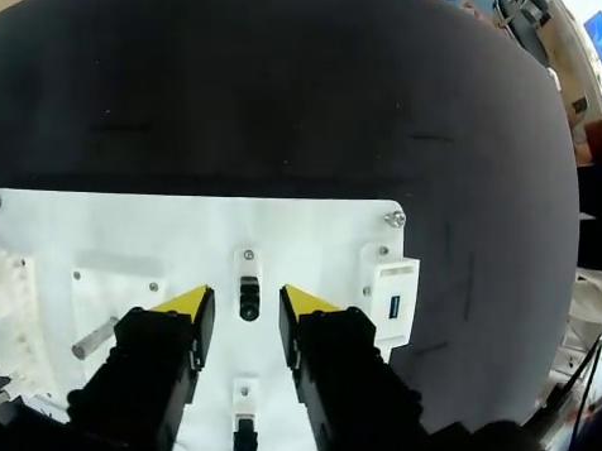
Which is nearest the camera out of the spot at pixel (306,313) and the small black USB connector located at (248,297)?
The spot at pixel (306,313), I think.
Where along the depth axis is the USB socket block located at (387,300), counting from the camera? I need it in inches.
It's about 5.3 in away.
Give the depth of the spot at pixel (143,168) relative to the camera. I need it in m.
0.130 m.
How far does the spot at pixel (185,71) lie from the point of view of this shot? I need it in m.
Depth: 0.134 m.
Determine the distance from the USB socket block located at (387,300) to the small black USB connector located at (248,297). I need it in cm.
I get 7.2 cm.
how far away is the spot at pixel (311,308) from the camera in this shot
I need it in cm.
Around 9.3 cm.
